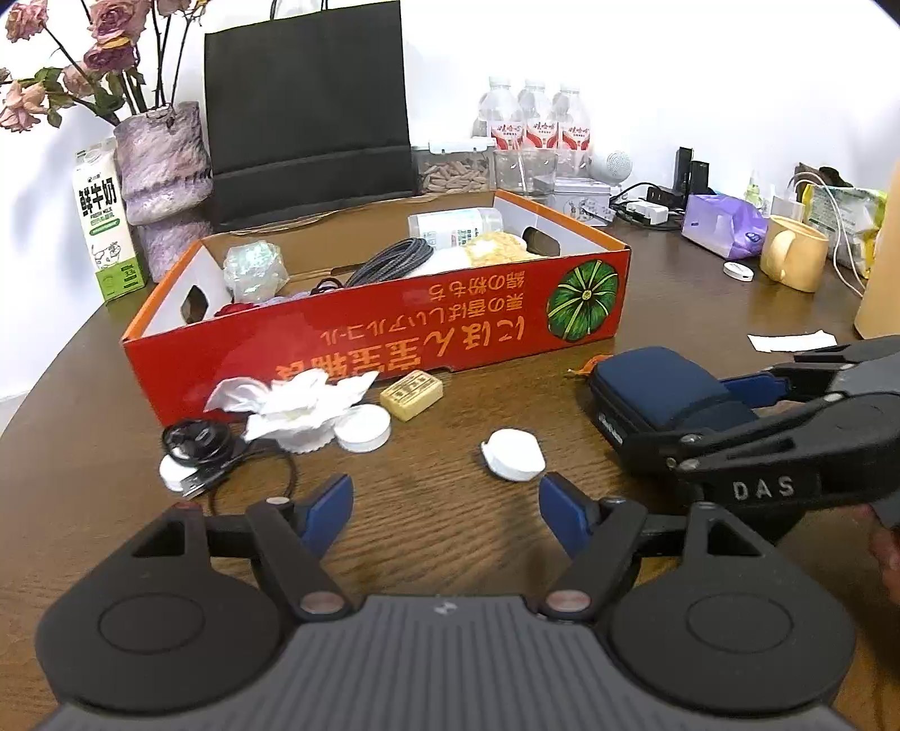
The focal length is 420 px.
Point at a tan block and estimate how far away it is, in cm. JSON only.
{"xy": [412, 395], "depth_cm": 23.8}
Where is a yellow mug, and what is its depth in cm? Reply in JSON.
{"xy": [793, 253], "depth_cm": 37.2}
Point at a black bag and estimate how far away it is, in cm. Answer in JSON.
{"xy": [307, 107], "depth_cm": 41.9}
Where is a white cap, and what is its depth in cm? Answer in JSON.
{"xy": [363, 429], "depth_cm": 21.8}
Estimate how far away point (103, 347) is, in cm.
34.7
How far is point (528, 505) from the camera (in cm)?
18.5
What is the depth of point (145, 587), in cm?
5.2
